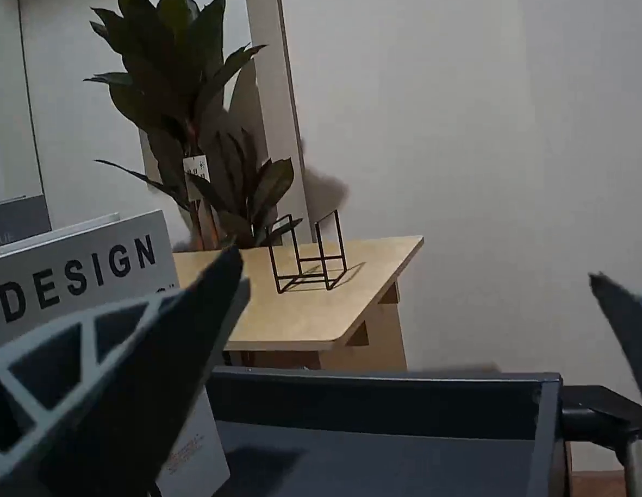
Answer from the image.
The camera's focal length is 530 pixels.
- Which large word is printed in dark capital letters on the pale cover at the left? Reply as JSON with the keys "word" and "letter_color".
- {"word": "DESIGN", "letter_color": "black"}
- how much further back is point (46, 225) compared to the spot @ (73, 280)
Use m.
- ~0.13 m
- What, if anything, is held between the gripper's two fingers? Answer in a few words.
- Nothing visible
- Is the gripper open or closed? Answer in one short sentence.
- The gripper is open.
